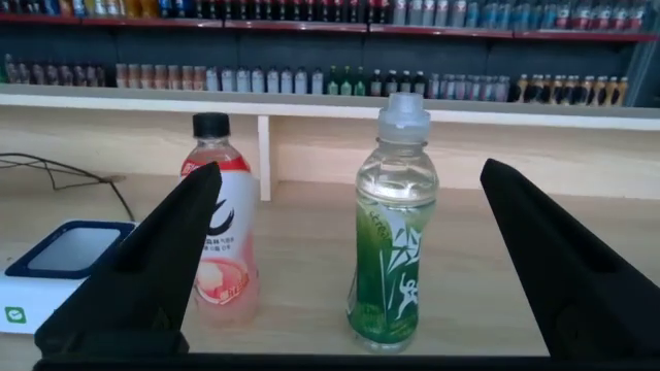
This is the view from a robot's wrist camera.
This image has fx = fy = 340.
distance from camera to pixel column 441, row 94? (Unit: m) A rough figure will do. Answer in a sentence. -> The camera is separated from pixel column 441, row 94 by 1.61 metres.
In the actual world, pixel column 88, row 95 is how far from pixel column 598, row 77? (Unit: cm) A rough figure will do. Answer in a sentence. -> In the real scene, pixel column 88, row 95 and pixel column 598, row 77 are separated by 213 centimetres, point to point.
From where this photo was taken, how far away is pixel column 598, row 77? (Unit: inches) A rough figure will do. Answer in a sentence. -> Pixel column 598, row 77 is at a depth of 66 inches.
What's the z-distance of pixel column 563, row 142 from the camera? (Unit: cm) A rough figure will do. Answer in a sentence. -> The depth of pixel column 563, row 142 is 58 centimetres.
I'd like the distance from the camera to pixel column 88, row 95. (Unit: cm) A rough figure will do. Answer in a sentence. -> From the viewpoint of this photo, pixel column 88, row 95 is 56 centimetres away.
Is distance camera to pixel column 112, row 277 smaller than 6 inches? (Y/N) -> Y
